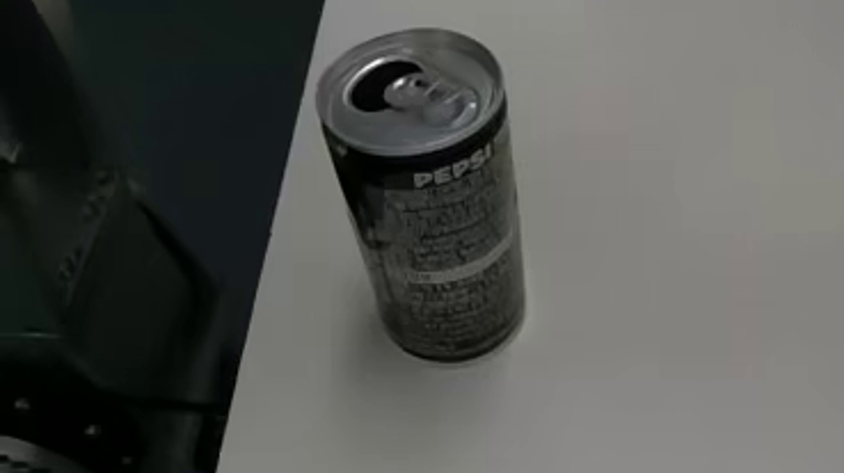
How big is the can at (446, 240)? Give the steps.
True size ≈ 10.6 cm
Opposite edges: (395, 35), (475, 354)
Apparent size = √((475 - 395)² + (354 - 35)²) = 329 px
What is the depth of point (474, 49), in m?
0.252
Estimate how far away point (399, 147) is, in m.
0.232
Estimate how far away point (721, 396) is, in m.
0.291
